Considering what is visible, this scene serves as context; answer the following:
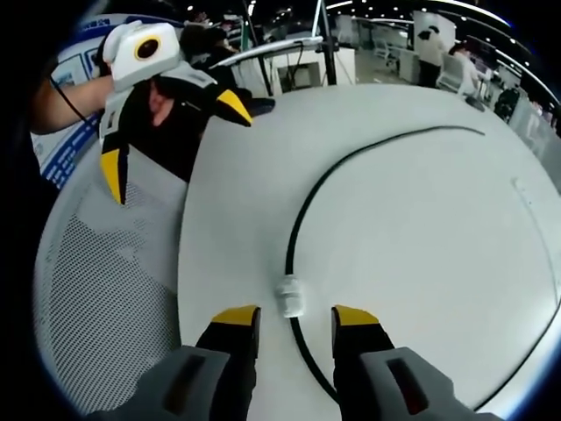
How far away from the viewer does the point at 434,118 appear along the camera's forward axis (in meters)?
0.267

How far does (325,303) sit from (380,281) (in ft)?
0.163

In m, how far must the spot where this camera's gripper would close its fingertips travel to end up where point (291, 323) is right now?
0.019

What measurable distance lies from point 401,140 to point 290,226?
8.68 inches

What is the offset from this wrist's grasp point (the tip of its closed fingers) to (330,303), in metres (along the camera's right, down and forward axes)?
(0.029, 0.005, 0.008)

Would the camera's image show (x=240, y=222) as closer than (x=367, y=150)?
Yes

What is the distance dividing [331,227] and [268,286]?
0.078 m

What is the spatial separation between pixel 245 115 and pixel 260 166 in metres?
0.086

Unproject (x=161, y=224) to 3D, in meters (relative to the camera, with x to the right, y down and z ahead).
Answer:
(-0.175, 0.008, 0.212)

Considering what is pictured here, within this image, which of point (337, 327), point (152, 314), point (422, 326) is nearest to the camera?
point (337, 327)

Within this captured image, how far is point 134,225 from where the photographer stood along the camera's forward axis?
18.0 centimetres

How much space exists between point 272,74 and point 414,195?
1645mm

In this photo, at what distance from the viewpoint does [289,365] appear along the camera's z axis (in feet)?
0.357

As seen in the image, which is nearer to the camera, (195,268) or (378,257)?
(378,257)

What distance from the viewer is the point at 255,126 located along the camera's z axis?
1.029 ft

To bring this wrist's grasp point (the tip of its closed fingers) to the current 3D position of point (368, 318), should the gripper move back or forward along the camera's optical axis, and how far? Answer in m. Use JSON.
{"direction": "back", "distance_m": 0.045}

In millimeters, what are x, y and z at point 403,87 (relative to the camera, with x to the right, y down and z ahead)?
(359, -408, 386)

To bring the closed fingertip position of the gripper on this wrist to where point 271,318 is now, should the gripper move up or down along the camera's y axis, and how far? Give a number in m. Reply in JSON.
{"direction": "down", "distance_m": 0.019}

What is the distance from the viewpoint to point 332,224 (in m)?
0.173

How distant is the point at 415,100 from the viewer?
32.4 cm

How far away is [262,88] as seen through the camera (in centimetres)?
128.9

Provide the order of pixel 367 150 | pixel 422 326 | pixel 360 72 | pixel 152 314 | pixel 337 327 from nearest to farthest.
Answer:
pixel 337 327 → pixel 422 326 → pixel 152 314 → pixel 367 150 → pixel 360 72

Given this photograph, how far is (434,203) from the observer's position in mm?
163

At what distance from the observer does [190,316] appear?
0.141 meters

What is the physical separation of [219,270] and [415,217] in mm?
204

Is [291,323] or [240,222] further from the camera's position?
[240,222]

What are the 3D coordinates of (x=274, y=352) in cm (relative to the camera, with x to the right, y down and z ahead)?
(-1.1, 10.4, 11.7)
